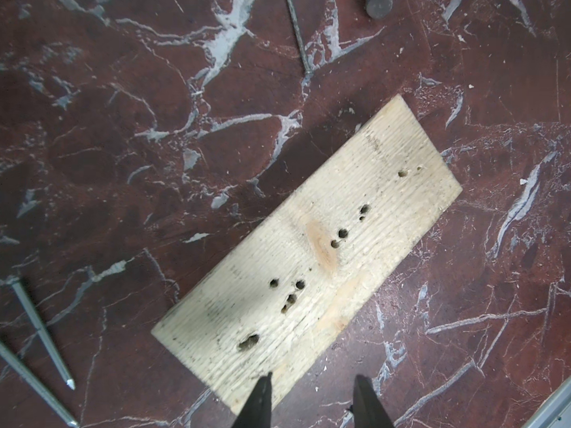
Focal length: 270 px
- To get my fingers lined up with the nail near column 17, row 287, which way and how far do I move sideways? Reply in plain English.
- Estimate: 16.6 cm left.
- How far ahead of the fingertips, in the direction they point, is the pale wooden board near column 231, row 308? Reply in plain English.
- 5.3 cm or so.
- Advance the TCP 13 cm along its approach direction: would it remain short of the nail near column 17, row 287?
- no
